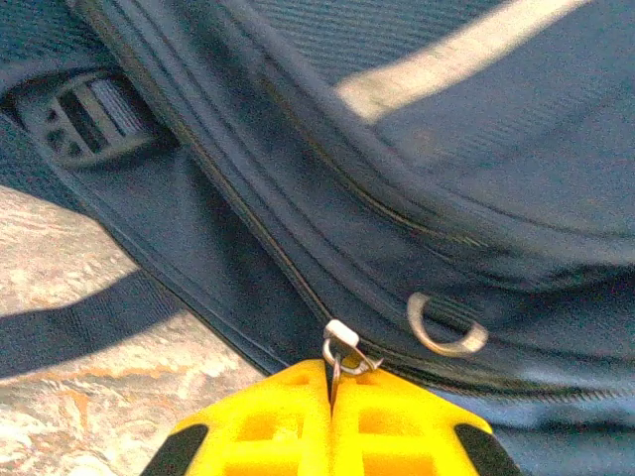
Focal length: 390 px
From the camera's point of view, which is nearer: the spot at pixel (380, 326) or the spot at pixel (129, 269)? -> spot at pixel (380, 326)
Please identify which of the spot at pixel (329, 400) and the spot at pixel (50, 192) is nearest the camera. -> spot at pixel (329, 400)
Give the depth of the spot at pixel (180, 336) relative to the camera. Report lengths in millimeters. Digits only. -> 167
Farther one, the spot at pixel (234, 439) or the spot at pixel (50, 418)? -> spot at pixel (50, 418)
